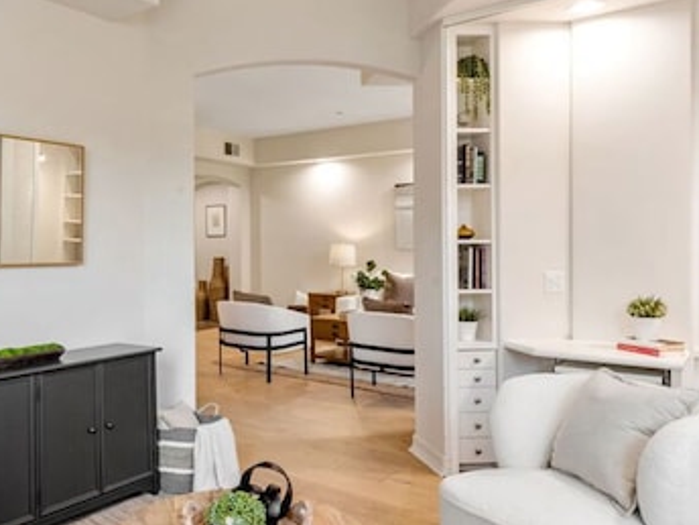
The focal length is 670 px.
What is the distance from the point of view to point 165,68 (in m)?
3.83

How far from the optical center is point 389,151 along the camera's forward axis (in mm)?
8994

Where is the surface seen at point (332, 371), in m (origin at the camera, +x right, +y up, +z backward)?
(-0.21, -1.14, -7.14)

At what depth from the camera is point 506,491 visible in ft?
7.70

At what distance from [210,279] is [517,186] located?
7.88 m

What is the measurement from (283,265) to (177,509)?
8140 millimetres

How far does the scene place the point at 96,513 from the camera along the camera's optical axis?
3096 mm

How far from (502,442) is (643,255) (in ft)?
5.69

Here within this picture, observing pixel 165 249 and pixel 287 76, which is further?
pixel 287 76

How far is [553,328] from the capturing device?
4091 millimetres

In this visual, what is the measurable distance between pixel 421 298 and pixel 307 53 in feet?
5.45

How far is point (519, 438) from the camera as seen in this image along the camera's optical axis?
2641 mm

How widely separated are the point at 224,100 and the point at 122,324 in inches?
166

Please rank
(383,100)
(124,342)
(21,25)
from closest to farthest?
(21,25) → (124,342) → (383,100)

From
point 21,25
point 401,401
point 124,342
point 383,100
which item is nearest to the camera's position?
point 21,25

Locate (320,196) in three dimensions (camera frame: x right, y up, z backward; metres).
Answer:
(-0.46, 0.96, -9.78)

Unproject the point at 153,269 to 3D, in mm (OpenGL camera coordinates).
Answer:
(-1163, -41, -3837)

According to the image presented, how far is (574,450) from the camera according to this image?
96.9 inches

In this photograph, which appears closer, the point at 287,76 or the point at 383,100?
the point at 287,76

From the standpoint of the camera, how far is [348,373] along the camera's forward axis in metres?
6.99

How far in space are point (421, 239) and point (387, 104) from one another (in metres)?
4.14

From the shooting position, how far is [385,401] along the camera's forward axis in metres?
5.81

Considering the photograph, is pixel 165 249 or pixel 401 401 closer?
pixel 165 249
